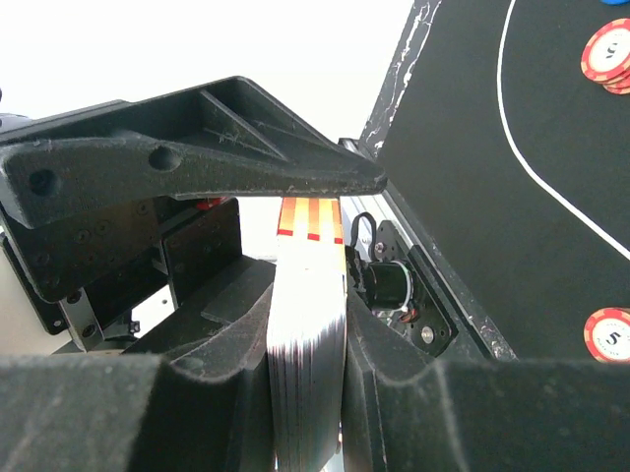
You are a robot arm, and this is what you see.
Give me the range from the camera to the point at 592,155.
Estimated at 29 cm.
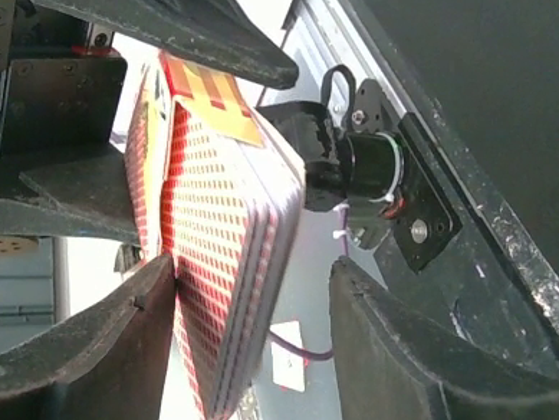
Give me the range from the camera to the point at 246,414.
Estimated at 86 cm.
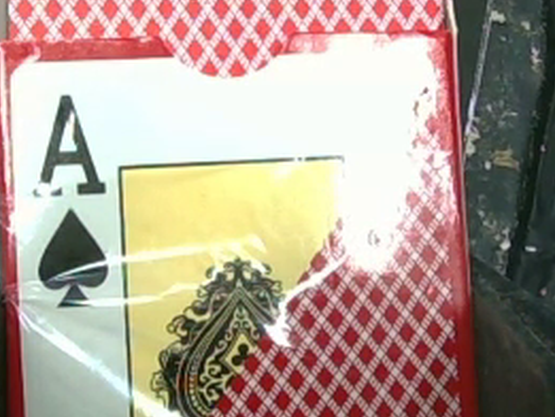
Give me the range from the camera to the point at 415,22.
Estimated at 12 cm.
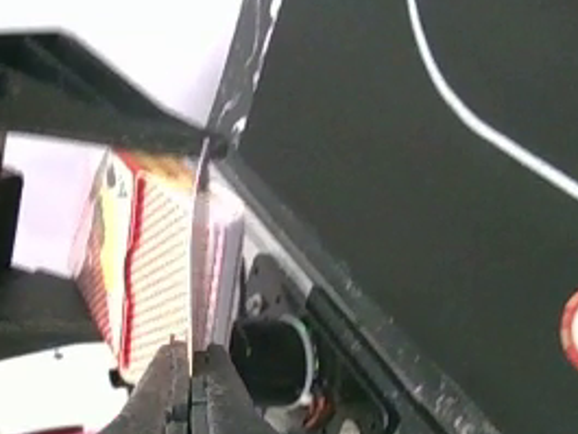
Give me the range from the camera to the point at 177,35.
Estimated at 78 cm.
